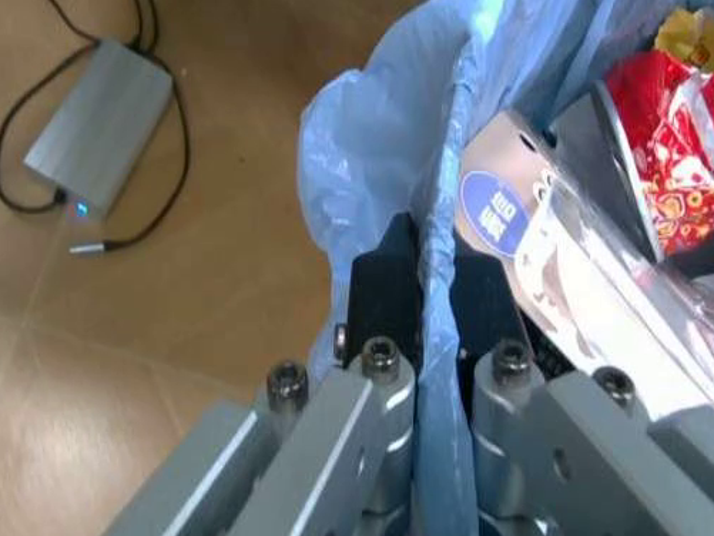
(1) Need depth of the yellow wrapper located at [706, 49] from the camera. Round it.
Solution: Around 0.21 m.
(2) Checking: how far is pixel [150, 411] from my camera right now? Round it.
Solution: Its depth is about 0.80 m.
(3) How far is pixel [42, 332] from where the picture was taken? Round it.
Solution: Pixel [42, 332] sits about 0.78 m away.
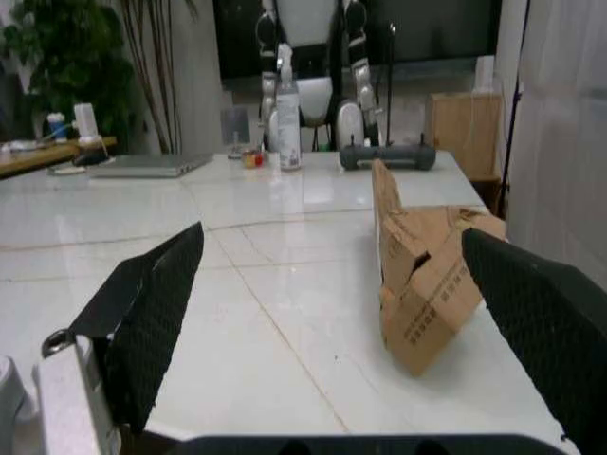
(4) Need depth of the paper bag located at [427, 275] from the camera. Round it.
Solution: Around 0.21 m.
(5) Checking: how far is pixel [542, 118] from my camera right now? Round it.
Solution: Its depth is about 1.44 m.
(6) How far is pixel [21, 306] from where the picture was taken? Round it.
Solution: Pixel [21, 306] sits about 0.34 m away.
